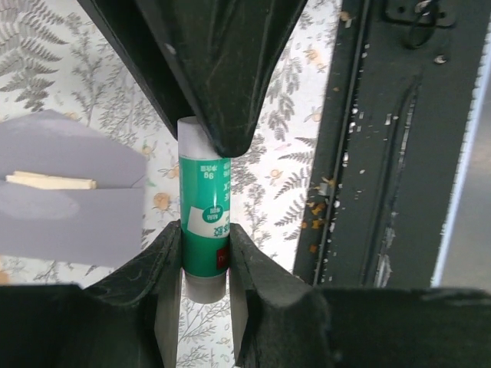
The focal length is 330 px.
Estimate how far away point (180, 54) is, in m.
0.084
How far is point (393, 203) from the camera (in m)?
0.352
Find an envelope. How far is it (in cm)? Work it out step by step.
Pixel: (70, 225)
Endpoints: (39, 258), (55, 111)
Apparent size = √((55 - 39)² + (258 - 111)²) = 148 px
Physical size ≈ 16.6 cm
Distance = focal length · physical size / apparent size = 330 · 16.6 / 148 = 37.0 cm
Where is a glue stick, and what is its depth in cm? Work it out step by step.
Pixel: (203, 165)
Endpoints: (181, 210), (229, 208)
Apparent size = √((229 - 181)² + (210 - 208)²) = 48 px
Physical size ≈ 1.8 cm
Distance = focal length · physical size / apparent size = 330 · 1.8 / 48 = 12.4 cm
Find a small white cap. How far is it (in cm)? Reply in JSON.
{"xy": [205, 287], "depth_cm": 13.0}
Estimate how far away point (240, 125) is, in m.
0.106
